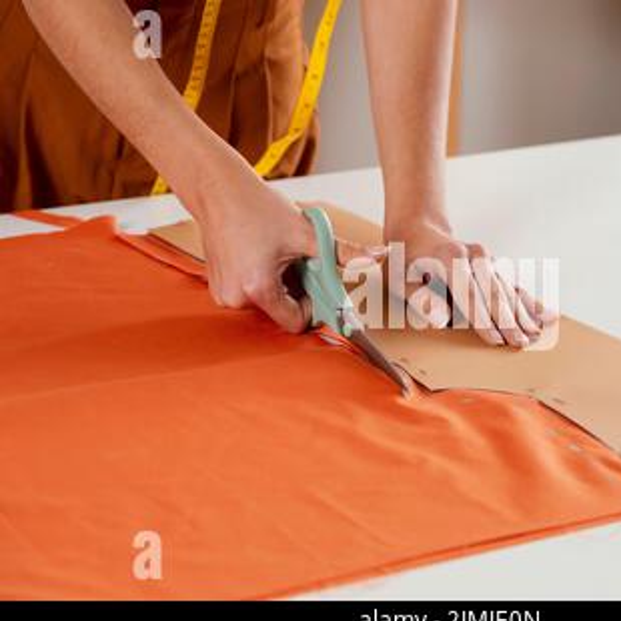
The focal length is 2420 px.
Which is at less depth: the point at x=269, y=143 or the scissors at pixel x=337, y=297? The scissors at pixel x=337, y=297.
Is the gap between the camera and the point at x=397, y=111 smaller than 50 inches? No.
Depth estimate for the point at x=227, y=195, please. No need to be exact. 199 centimeters.
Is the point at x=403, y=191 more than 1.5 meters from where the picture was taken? Yes.
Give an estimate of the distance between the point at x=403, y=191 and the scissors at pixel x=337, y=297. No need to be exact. 27 centimeters.
